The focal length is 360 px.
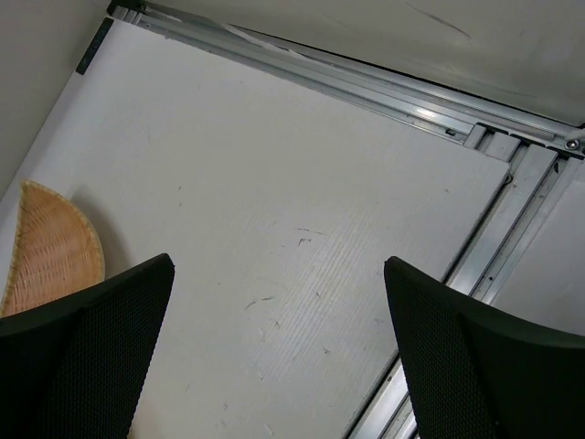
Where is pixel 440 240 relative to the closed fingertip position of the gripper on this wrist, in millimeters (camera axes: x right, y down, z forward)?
(129, -3, 149)

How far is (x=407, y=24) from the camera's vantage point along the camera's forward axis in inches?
11.53

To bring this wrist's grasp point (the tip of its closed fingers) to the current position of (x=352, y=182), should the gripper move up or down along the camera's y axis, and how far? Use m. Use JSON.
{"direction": "up", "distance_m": 0.057}

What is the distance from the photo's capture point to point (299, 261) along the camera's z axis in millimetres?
351

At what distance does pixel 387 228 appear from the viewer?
0.320 m

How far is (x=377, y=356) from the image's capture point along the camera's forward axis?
0.987ft

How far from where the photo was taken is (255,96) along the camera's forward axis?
1.382ft

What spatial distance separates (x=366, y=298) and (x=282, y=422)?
13.8cm

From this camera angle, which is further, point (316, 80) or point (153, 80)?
point (153, 80)

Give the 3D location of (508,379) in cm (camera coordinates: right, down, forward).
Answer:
(4.0, 2.9, 6.6)

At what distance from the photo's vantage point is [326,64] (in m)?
0.397

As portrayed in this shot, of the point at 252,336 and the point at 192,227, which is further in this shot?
the point at 192,227

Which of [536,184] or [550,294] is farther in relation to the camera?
[536,184]

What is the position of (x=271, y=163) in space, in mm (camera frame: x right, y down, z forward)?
(-24, -67, 391)

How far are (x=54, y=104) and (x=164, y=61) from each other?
266mm

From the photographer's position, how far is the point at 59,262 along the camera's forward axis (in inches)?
19.34

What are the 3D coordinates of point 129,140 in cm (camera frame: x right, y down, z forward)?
(-23.4, -12.1, 51.0)

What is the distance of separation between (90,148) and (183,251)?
272mm

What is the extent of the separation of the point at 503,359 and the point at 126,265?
465mm

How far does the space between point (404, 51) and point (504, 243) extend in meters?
0.192

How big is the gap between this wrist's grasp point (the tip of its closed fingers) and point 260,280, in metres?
0.221

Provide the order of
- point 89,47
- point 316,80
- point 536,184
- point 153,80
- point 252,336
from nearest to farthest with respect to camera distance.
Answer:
1. point 536,184
2. point 252,336
3. point 316,80
4. point 153,80
5. point 89,47

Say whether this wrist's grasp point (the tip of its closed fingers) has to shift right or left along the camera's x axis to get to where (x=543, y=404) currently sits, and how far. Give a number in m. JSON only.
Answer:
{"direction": "right", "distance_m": 0.048}

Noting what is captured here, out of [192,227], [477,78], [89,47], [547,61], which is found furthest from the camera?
[89,47]

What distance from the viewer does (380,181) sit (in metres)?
0.332

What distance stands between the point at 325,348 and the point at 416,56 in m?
0.279

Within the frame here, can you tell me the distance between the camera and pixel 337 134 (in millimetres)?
362
